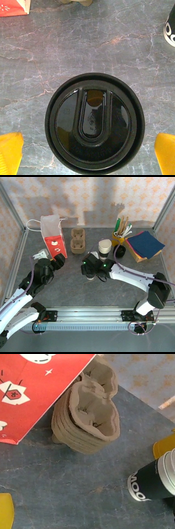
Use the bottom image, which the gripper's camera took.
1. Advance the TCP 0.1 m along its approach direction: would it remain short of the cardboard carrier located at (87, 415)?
Yes.
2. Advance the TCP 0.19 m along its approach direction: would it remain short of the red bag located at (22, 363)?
No.
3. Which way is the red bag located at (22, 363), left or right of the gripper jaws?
left
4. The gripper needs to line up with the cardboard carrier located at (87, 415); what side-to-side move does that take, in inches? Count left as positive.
0.4
